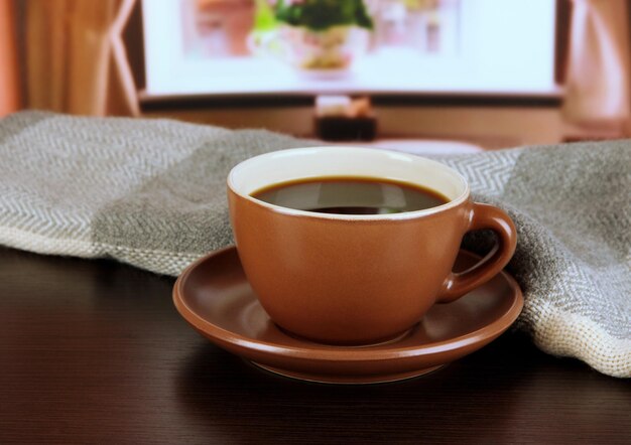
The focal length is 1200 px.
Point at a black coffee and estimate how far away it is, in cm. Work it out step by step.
Pixel: (350, 195)
Edges: (253, 193), (447, 199)
Apparent size = sqrt((447 - 253)^2 + (199 - 193)^2) = 194 px
Actual size ≈ 8.6 cm
Depth = focal length * actual size / apparent size = 1200 * 8.6 / 194 = 53.2 cm
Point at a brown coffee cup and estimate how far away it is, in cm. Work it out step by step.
Pixel: (357, 248)
Edges: (236, 240), (512, 254)
Apparent size = sqrt((512 - 236)^2 + (254 - 240)^2) = 276 px
Actual size ≈ 11.2 cm
Depth = focal length * actual size / apparent size = 1200 * 11.2 / 276 = 48.7 cm
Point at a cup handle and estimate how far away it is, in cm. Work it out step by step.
Pixel: (491, 258)
Edges: (448, 302), (505, 212)
Apparent size = sqrt((505 - 448)^2 + (302 - 212)^2) = 107 px
Actual size ≈ 4.5 cm
Depth = focal length * actual size / apparent size = 1200 * 4.5 / 107 = 50.5 cm
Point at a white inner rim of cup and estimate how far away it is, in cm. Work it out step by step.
Pixel: (347, 166)
Edges: (232, 170), (466, 182)
Apparent size = sqrt((466 - 232)^2 + (182 - 170)^2) = 234 px
Actual size ≈ 10.5 cm
Depth = focal length * actual size / apparent size = 1200 * 10.5 / 234 = 53.8 cm
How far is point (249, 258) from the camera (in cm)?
49.9
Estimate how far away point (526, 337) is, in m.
0.54
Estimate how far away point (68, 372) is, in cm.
50.2
